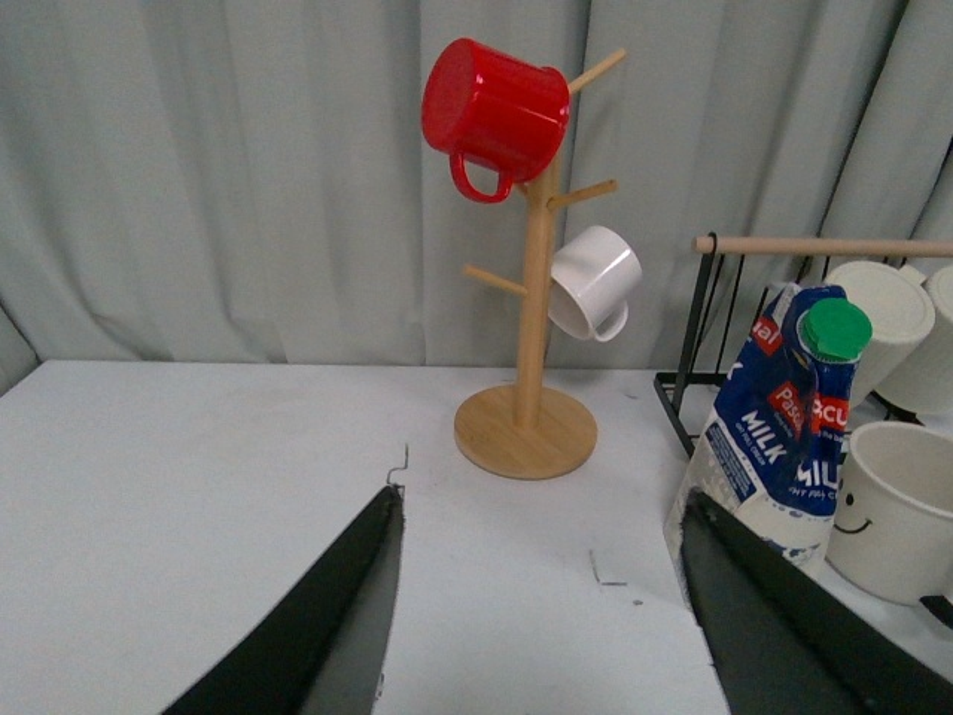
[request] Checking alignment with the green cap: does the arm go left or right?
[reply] right
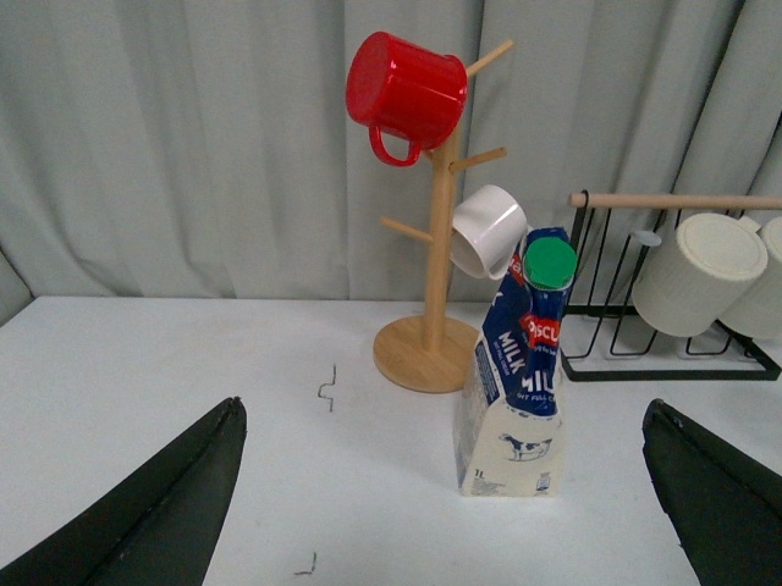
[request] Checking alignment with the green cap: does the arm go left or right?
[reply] right
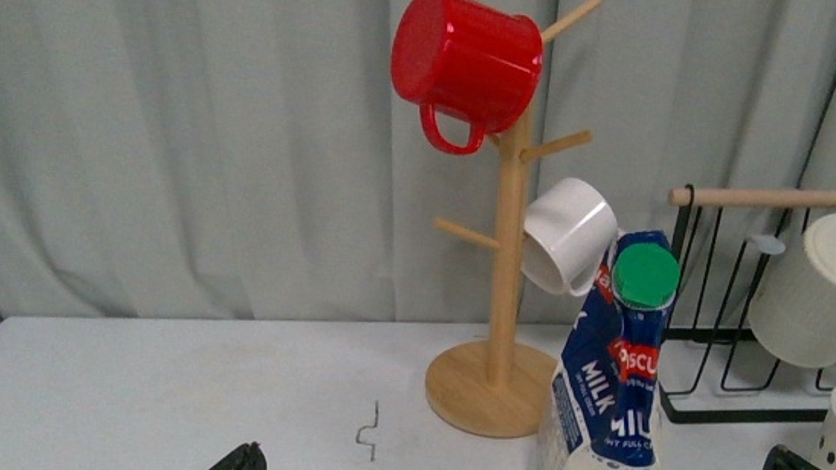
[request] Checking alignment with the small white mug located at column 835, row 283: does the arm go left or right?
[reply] right
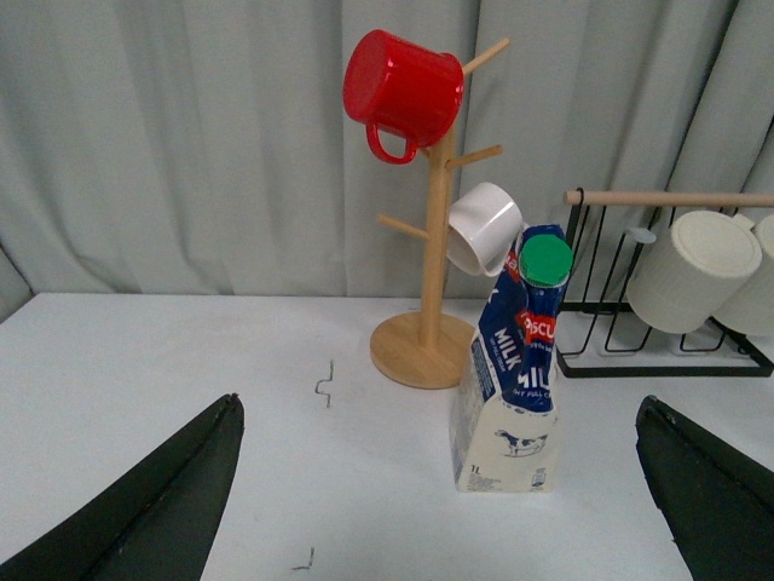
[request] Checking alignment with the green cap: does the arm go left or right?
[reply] right
